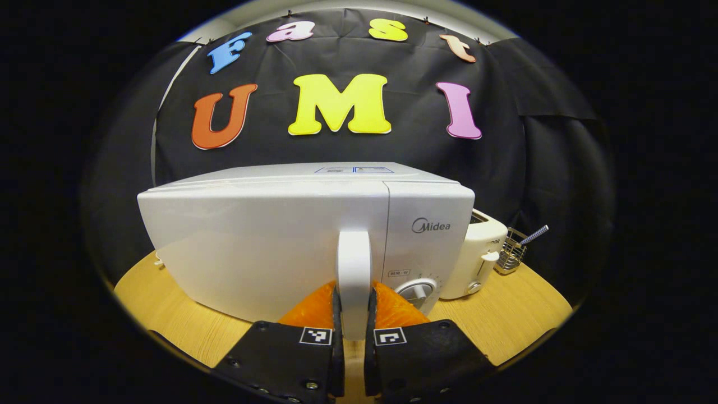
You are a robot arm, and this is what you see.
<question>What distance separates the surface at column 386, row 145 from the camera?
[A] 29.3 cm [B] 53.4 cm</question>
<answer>[B] 53.4 cm</answer>
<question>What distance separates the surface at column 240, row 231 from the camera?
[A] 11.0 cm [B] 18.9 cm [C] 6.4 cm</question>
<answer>[A] 11.0 cm</answer>
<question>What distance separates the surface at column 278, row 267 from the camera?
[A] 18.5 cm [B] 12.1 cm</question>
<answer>[B] 12.1 cm</answer>
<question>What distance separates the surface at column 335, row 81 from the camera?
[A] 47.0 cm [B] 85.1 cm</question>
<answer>[A] 47.0 cm</answer>
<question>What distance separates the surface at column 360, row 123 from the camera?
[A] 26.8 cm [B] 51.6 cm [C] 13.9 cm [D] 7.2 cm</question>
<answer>[B] 51.6 cm</answer>
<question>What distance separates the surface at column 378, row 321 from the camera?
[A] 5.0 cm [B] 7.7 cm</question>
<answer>[B] 7.7 cm</answer>
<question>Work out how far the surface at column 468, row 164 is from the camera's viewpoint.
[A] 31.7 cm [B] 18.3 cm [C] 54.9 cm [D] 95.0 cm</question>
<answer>[C] 54.9 cm</answer>
